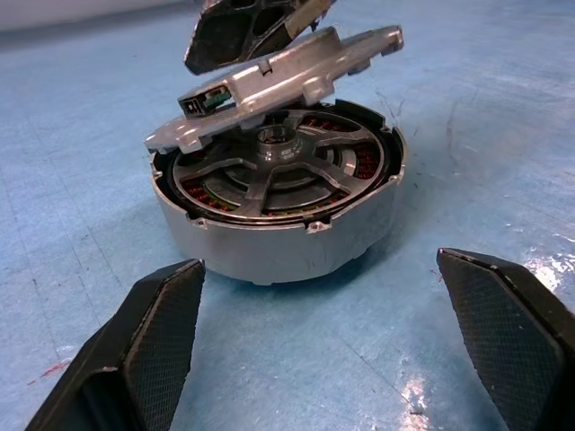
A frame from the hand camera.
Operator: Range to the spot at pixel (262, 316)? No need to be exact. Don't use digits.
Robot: five inches
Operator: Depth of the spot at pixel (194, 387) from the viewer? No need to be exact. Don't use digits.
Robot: four inches
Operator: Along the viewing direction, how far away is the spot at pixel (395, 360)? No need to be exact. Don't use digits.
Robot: four inches
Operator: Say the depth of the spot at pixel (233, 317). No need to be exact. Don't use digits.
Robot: five inches
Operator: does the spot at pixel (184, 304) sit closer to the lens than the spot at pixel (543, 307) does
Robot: nope
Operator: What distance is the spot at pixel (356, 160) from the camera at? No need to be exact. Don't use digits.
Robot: five inches
